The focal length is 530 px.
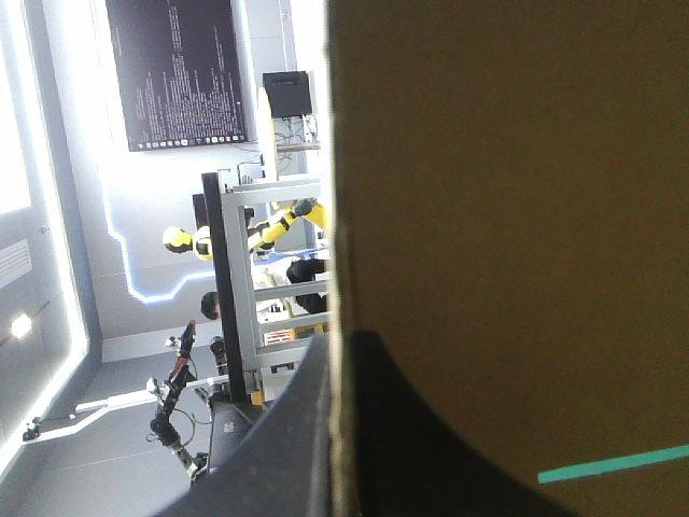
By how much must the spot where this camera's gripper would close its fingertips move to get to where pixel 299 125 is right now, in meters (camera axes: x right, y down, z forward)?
(-0.333, -0.906, 4.239)

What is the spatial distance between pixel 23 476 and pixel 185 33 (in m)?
3.653

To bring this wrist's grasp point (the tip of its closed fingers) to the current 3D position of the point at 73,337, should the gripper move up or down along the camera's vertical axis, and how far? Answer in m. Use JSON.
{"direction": "down", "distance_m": 0.879}

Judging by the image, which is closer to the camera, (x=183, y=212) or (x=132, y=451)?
(x=132, y=451)

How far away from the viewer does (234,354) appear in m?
1.713

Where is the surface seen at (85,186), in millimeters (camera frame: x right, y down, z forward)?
(-2302, -409, 4854)

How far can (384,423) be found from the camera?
80 millimetres

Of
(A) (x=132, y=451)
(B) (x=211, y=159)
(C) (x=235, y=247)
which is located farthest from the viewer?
(B) (x=211, y=159)

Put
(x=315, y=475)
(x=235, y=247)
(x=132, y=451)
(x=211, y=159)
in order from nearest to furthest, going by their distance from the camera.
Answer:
(x=315, y=475), (x=235, y=247), (x=132, y=451), (x=211, y=159)

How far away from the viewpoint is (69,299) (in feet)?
15.169

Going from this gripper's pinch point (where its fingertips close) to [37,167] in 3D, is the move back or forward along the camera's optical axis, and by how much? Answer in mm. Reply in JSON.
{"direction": "forward", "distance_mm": 4281}

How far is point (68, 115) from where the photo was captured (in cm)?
472.6

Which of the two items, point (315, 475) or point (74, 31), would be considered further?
point (74, 31)

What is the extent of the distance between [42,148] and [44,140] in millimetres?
65

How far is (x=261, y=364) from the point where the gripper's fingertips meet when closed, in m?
1.711

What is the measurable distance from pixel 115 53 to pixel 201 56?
28.62 inches

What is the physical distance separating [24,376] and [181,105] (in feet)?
8.417

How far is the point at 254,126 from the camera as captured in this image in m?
5.044

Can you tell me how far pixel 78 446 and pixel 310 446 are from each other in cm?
435.7

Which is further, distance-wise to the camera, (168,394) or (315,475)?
(168,394)

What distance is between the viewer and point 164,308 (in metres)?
5.195

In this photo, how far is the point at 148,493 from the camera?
333.3cm

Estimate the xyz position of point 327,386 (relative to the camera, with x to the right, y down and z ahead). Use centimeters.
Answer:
(-0.2, 2.7, 9.2)

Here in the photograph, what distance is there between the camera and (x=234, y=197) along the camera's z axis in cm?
161.5

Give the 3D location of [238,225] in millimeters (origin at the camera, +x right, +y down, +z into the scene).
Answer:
(-312, -20, 1632)

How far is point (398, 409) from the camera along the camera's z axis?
0.084 m

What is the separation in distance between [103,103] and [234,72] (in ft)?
3.862
